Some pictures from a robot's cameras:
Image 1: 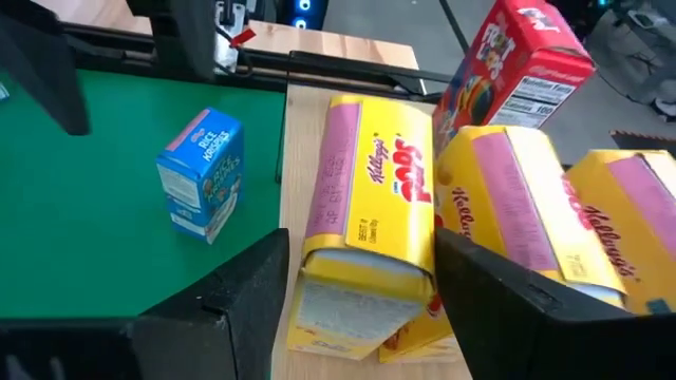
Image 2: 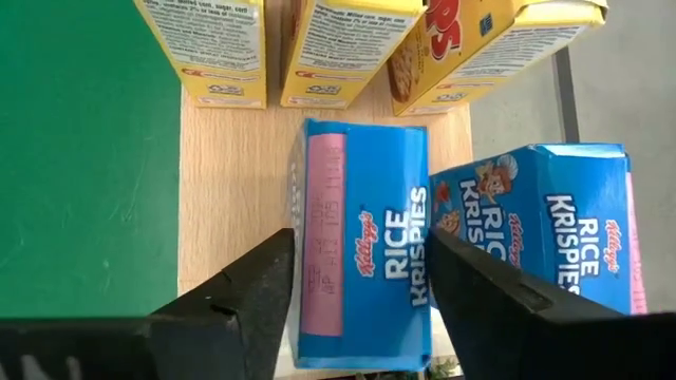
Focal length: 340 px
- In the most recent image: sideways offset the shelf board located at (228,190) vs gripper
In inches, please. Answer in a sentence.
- The lateral move that lines the hand up with the shelf board located at (228,190) is 3.1 inches left.
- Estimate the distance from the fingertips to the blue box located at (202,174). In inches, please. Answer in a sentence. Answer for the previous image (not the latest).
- The blue box located at (202,174) is located 7.9 inches from the end effector's fingertips.
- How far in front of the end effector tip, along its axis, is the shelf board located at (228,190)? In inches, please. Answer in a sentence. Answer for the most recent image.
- Looking down the gripper's axis, the fingertips are behind the shelf board located at (228,190) by 4.0 inches.
